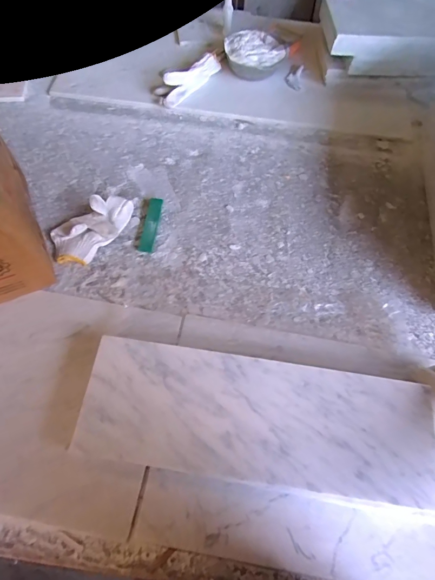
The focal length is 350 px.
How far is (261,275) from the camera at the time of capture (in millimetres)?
617

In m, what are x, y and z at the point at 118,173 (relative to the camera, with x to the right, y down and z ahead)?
(-0.198, -0.232, 0.704)

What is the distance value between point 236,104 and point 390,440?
734 mm

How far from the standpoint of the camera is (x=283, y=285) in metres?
0.61

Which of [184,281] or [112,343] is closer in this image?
[112,343]

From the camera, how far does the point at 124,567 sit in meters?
0.43

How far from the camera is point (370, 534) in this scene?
448 millimetres

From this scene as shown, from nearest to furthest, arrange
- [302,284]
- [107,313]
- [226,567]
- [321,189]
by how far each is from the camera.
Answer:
[226,567] → [107,313] → [302,284] → [321,189]

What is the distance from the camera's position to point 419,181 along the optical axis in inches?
28.69

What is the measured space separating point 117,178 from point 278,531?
0.64 meters

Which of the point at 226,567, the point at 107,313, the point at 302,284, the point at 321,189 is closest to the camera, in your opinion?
the point at 226,567

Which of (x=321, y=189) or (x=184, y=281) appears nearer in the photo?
(x=184, y=281)

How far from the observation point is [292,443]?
0.45 meters

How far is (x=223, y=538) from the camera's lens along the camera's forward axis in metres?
0.44

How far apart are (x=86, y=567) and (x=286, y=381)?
33.6 cm

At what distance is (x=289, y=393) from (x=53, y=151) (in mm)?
648

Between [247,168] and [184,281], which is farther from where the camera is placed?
[247,168]

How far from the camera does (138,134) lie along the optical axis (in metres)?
0.75

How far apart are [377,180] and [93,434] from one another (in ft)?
2.28

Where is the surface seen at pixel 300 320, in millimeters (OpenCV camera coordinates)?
(136, 50, 584)

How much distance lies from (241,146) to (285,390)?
51.8 cm

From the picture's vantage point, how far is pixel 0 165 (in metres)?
0.49

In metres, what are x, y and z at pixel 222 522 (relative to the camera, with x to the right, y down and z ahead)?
(0.006, 0.296, 0.450)
